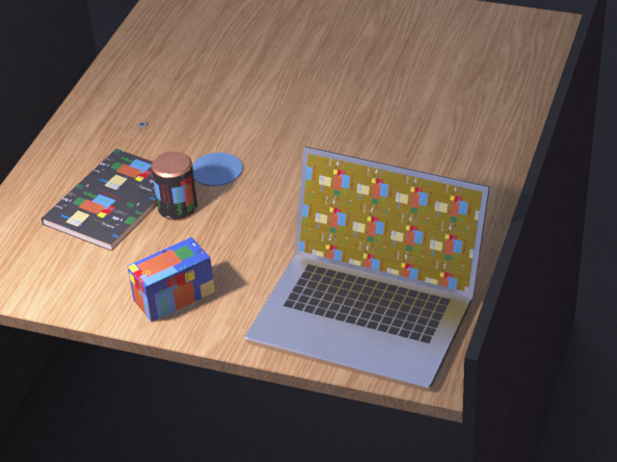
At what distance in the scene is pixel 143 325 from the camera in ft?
8.251

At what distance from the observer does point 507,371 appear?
2.620 m

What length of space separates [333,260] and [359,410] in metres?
1.052

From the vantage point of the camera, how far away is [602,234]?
3.999 metres

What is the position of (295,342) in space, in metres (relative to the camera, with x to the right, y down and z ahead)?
(-0.022, 0.185, 2.451)

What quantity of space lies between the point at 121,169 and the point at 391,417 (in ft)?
3.541

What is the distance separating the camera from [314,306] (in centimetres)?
251.3

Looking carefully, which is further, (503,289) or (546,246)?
(546,246)

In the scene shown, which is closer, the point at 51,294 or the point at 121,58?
the point at 51,294

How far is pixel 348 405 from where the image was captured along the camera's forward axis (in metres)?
3.578

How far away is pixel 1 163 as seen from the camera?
3.324 m

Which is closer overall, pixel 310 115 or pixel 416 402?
pixel 416 402

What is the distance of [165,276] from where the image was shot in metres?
2.482

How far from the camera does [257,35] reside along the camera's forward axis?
316.6 cm

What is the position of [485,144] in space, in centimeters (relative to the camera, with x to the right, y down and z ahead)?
(34.1, -16.7, 284.3)

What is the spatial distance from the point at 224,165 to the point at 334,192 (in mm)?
357

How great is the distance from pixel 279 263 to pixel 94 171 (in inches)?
17.29
